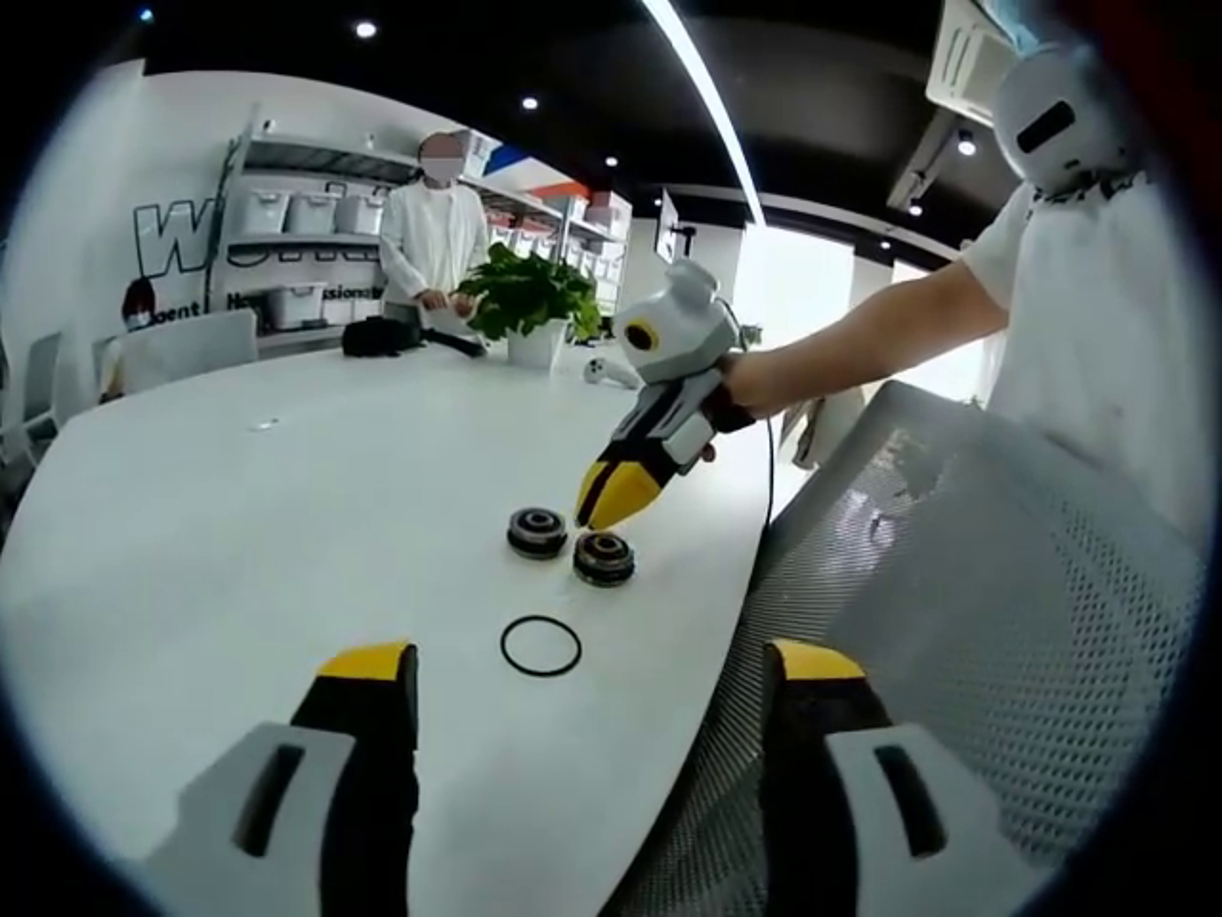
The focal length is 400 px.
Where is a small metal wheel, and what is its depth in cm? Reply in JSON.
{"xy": [537, 533], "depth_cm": 27.5}
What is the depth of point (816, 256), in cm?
448.7
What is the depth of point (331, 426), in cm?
43.2
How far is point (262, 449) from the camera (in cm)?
34.2
